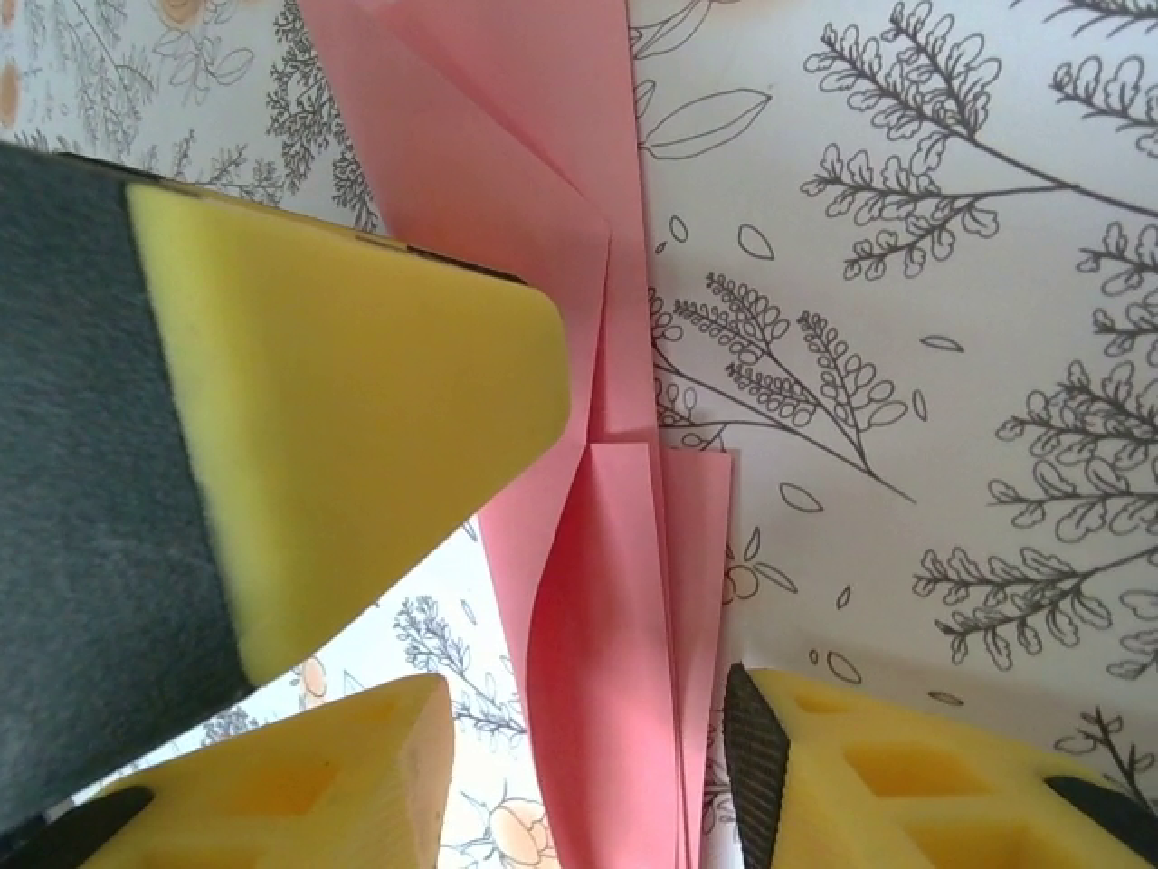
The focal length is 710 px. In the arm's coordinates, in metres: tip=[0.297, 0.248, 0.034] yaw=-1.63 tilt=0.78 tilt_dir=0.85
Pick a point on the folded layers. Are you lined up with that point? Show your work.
Folded layers: pixel (616, 634)
Where the gripper would land if it went straight down: (672, 664)
Offset right in the image ~ -0.009 m
Offset up in the image ~ 0.003 m
Image right, in the arm's axes = (cos(yaw), sin(yaw)) = (cos(-1.63), sin(-1.63)) = (-0.059, -0.998)
Image up, in the arm's axes = (-sin(yaw), cos(yaw)) = (0.998, -0.059)
Move = offset right * image right + offset up * image up = -0.009 * (-0.059, -0.998) + 0.003 * (0.998, -0.059) = (0.004, 0.009) m
Goal = tip + move = (0.297, 0.248) + (0.004, 0.009) = (0.301, 0.257) m
Length of the move = sqrt(0.004**2 + 0.009**2) = 0.010 m
Lined up (within 0.02 m)? 0.010 < 0.02, so yes
